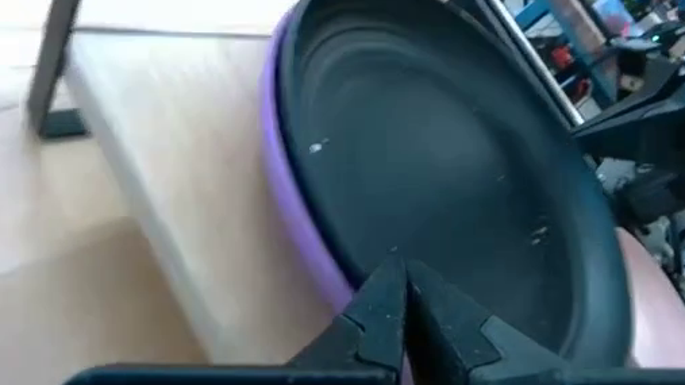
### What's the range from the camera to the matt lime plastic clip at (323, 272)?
This photo doesn't show any matt lime plastic clip.

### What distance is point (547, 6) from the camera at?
I'd say 1338 millimetres.

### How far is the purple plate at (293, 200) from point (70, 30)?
Around 78 millimetres, point to point.

